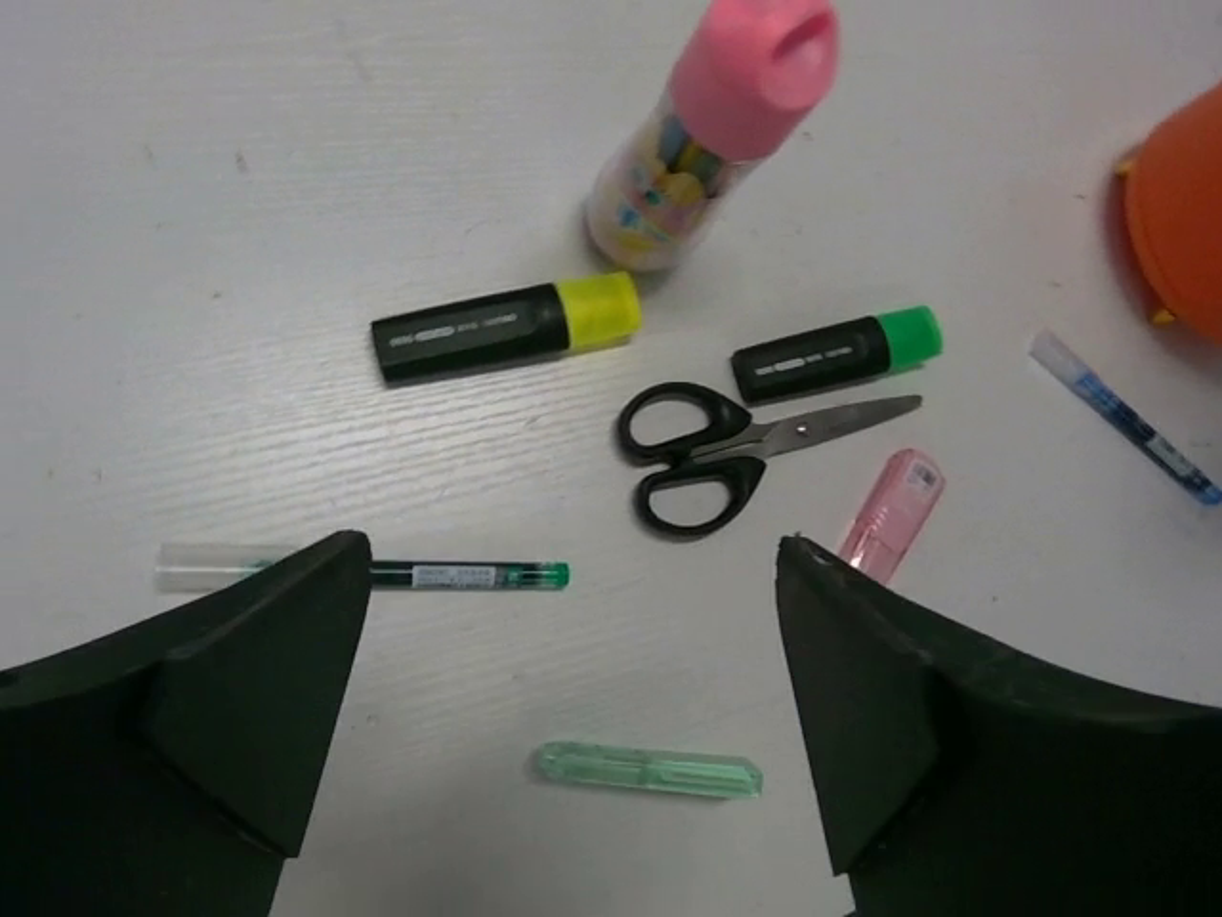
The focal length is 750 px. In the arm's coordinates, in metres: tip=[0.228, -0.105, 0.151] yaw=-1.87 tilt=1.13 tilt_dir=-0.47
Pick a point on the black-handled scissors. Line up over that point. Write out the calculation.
Black-handled scissors: at (722, 453)
Spot straight below the gripper: (459, 585)
Gap right in the image ~ 0.109 m
Gap up in the image ~ 0.058 m
Image right, in the arm's axes = (cos(yaw), sin(yaw)) = (cos(-1.87), sin(-1.87)) = (-0.295, -0.956)
Image up, in the arm's axes = (-sin(yaw), cos(yaw)) = (0.956, -0.295)
Move = gap right * image right + gap up * image up = 0.109 * (-0.295, -0.956) + 0.058 * (0.956, -0.295) = (0.023, -0.121) m
Goal = tip + move = (0.228, -0.105) + (0.023, -0.121) = (0.251, -0.226) m
Distance to move = sqrt(0.023**2 + (-0.121)**2) = 0.123 m
Lined up to begin with (within 0.02 m)? 0.123 >= 0.02, so no
